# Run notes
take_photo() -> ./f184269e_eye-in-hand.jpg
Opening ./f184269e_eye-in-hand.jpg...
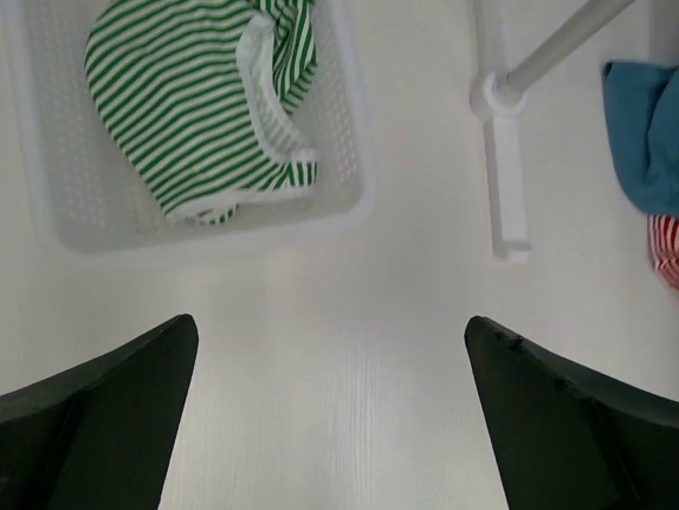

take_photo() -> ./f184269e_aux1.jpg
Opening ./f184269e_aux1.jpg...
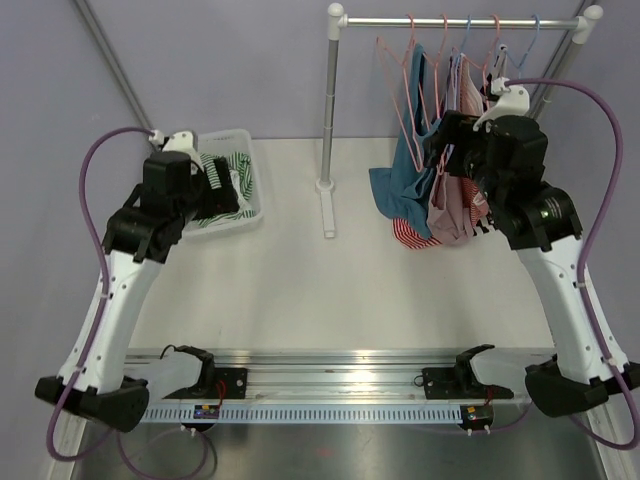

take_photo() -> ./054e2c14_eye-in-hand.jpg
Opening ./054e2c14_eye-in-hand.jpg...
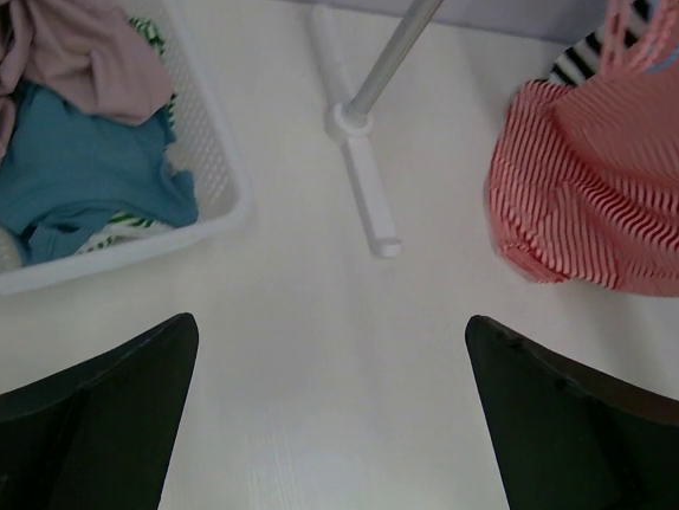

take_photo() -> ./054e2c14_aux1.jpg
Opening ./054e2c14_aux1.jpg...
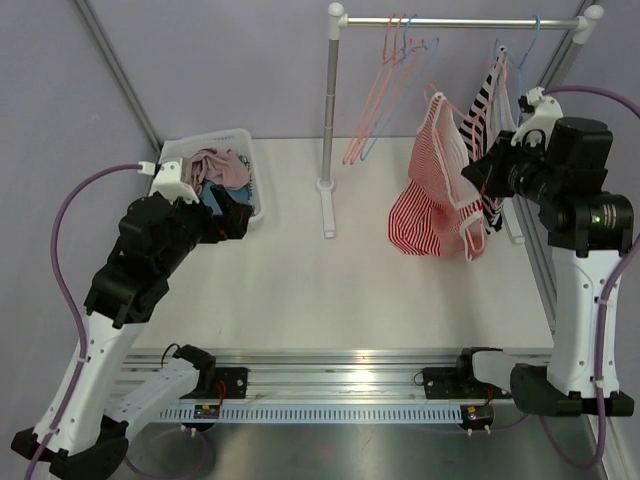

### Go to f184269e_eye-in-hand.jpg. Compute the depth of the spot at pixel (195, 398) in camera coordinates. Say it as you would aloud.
forty-three centimetres

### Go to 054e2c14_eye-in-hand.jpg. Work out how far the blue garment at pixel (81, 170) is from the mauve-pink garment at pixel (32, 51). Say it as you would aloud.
nine centimetres

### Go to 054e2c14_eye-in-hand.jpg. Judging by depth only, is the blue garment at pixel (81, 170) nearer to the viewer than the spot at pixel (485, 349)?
nope

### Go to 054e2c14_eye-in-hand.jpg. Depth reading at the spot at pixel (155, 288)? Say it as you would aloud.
forty-five centimetres

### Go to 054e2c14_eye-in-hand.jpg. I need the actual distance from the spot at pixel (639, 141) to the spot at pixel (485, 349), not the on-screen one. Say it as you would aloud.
fifty-one centimetres

